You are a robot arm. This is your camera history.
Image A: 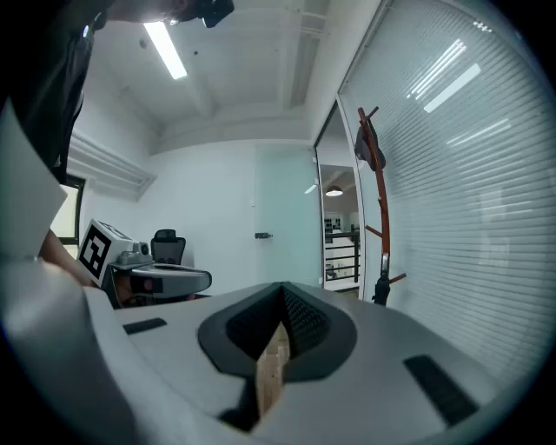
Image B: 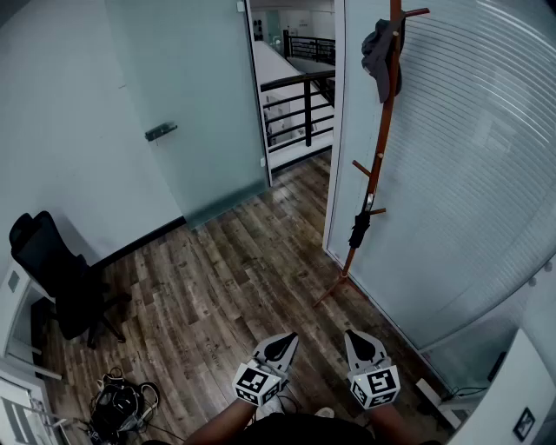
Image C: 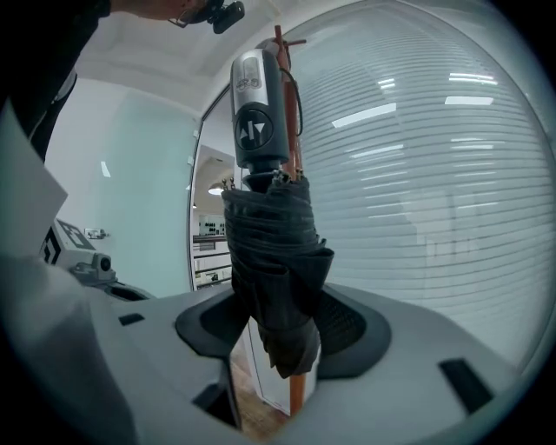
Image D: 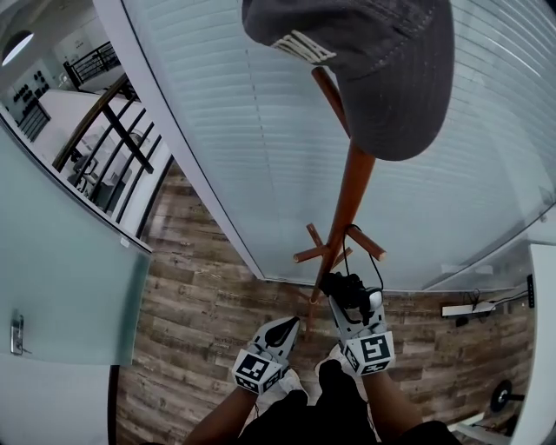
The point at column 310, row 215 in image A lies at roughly 6ft from the camera.
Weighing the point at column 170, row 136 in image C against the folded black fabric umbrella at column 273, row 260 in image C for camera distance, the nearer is the folded black fabric umbrella at column 273, row 260 in image C.
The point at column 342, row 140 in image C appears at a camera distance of 1ft.
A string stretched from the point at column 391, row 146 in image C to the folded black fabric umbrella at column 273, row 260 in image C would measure 1ft.
